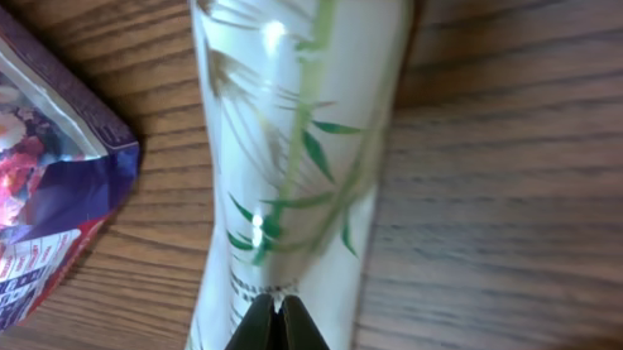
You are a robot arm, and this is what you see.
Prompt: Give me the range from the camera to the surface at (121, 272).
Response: about 17.9 cm

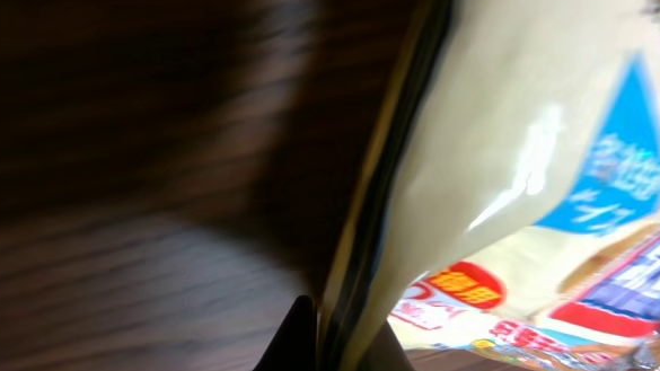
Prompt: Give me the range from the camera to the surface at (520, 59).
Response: about 7.8 cm

